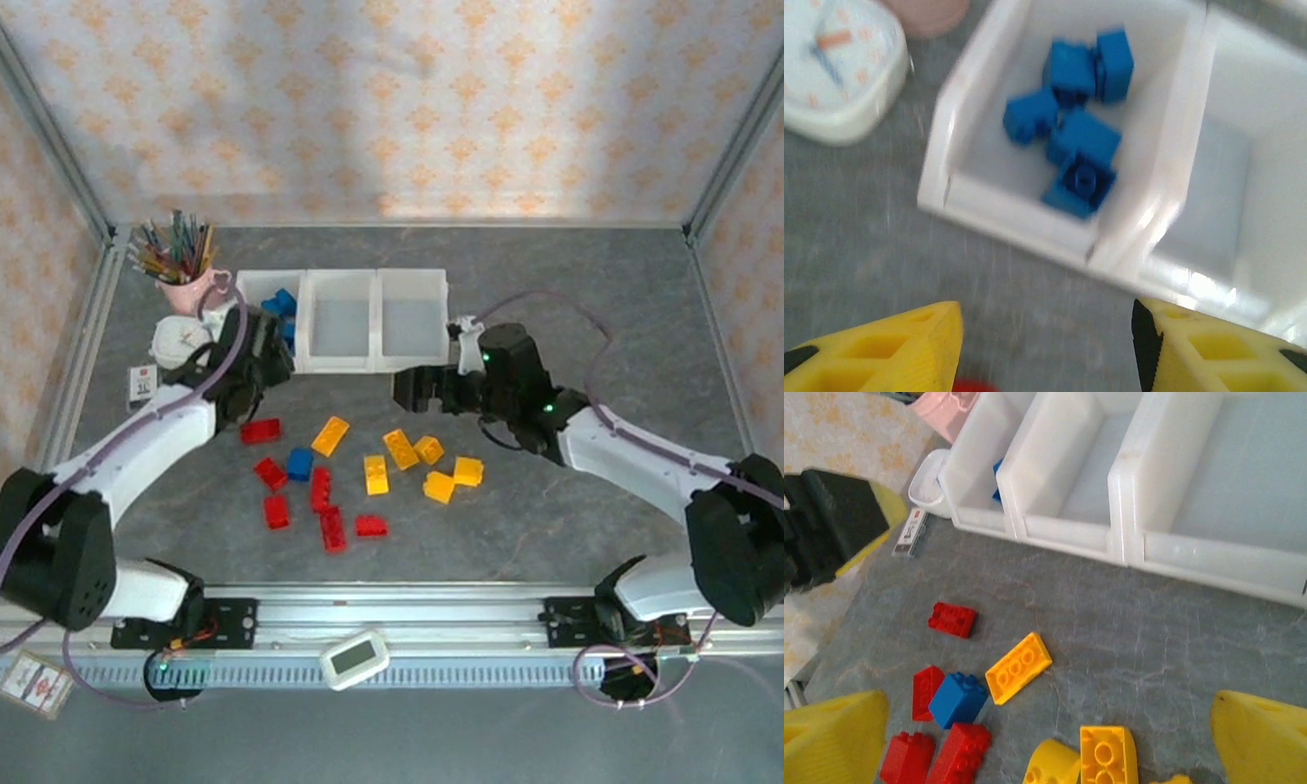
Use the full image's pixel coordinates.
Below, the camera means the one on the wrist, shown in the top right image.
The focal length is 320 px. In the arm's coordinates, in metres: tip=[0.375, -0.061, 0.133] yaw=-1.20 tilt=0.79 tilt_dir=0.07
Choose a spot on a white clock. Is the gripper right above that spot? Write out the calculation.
White clock: at (837, 73)
Spot straight below the gripper: (995, 304)
Gap right in the picture ≈ -0.101 m
Gap up in the picture ≈ 0.132 m
Picture right, in the arm's axes = (cos(yaw), sin(yaw)) = (cos(-1.20), sin(-1.20)) = (0.362, -0.932)
Picture up, in the arm's axes = (-sin(yaw), cos(yaw)) = (0.932, 0.362)
Move = gap right × picture right + gap up × picture up = -0.101 × (0.362, -0.932) + 0.132 × (0.932, 0.362) = (0.086, 0.142) m
Target = tip + move = (0.375, -0.061) + (0.086, 0.142) = (0.461, 0.081) m
Distance to move = √(0.086² + 0.142²) = 0.166 m
Lined up (within 0.02 m)? 0.166 ≥ 0.02, so no
